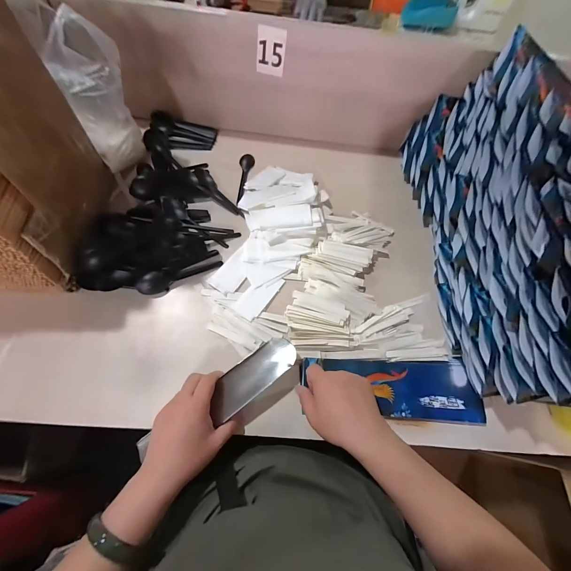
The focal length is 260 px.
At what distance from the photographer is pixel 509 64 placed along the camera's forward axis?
1.311ft

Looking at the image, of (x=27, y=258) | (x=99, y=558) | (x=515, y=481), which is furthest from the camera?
(x=515, y=481)

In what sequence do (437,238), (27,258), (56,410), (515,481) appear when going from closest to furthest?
(27,258) < (56,410) < (437,238) < (515,481)

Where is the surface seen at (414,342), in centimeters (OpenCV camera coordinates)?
(21.3, 9.4, 43.8)

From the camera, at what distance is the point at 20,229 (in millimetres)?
332

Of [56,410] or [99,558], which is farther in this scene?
[56,410]

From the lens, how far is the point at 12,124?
12.53 inches

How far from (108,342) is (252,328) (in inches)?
8.84

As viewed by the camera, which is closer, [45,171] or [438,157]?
[45,171]

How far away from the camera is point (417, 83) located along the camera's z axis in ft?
1.664

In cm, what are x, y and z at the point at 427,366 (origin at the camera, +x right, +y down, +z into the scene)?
(22.8, 12.9, 42.6)

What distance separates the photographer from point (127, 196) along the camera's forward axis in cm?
52.5

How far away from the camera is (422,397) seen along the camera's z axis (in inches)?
16.04

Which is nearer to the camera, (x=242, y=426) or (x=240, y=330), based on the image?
(x=242, y=426)

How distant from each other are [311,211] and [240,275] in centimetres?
17.6

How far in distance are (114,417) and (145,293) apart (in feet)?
0.621

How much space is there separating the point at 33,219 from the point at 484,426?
0.696 meters

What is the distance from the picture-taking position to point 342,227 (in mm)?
509

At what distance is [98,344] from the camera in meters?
0.414

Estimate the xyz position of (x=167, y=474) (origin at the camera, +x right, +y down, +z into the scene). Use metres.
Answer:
(-0.131, 0.209, 0.293)

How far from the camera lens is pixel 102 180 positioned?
1.609 ft

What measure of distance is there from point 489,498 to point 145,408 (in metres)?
1.055

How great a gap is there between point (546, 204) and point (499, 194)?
0.066m
